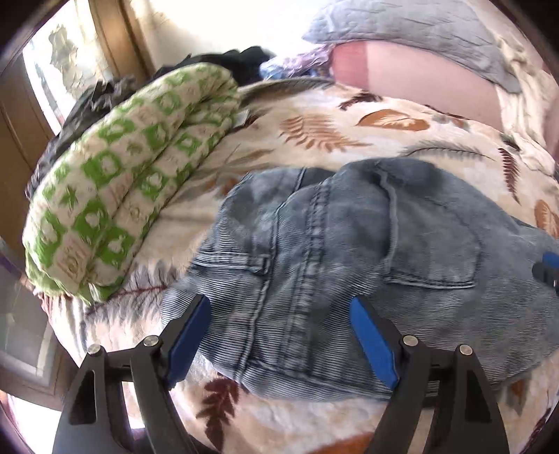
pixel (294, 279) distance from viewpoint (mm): 129
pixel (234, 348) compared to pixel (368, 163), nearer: pixel (234, 348)
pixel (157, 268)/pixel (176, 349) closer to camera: pixel (176, 349)
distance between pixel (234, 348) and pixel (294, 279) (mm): 54
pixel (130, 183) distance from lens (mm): 199
